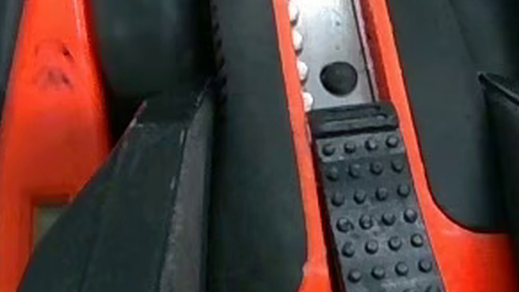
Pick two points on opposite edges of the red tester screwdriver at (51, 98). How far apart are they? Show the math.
Actual span ≈ 1.4 cm
Edge pixels: (7, 91), (105, 108)
Span in pixels = √((105 - 7)² + (108 - 91)²) = 99 px
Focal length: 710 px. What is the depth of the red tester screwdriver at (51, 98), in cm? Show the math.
Depth = focal length · actual span / span in pixels = 710 · 1.4 / 99 = 10.0 cm
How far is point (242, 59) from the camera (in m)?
0.100
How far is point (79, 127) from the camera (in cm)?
9.4
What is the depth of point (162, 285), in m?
0.063
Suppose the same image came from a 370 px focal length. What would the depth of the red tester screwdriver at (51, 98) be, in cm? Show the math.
Depth = focal length · actual span / span in pixels = 370 · 1.4 / 99 = 5.2 cm
